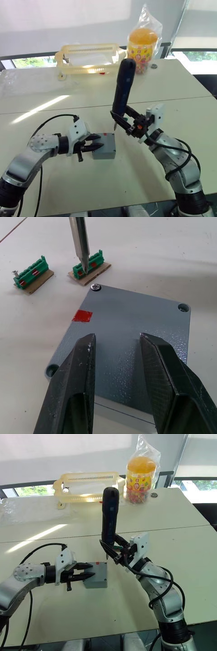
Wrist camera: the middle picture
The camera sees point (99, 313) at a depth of 118 mm.
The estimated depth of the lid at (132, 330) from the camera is 108 mm.
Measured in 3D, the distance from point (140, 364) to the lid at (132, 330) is 22 mm.
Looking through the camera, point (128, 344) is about 102 mm away.
